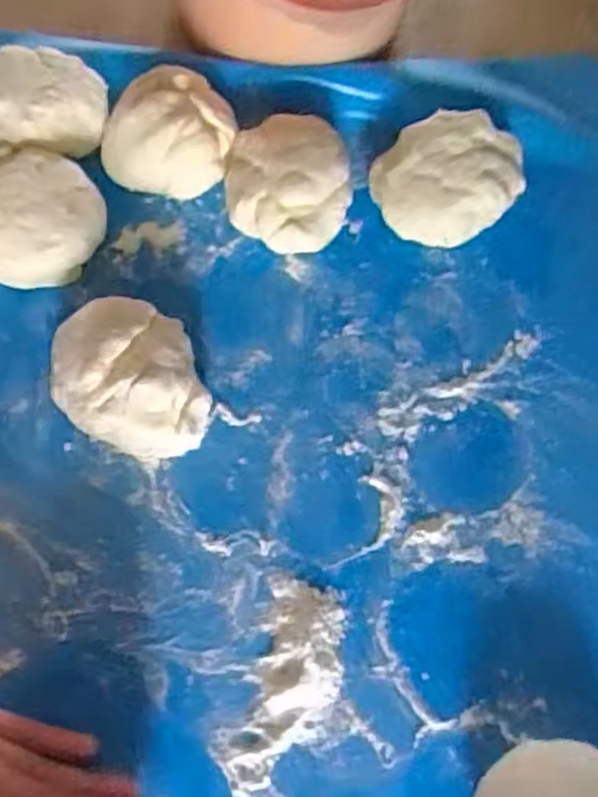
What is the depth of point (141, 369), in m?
0.413
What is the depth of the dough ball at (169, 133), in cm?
48.0
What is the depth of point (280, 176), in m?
0.448
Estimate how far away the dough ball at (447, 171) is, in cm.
47.1
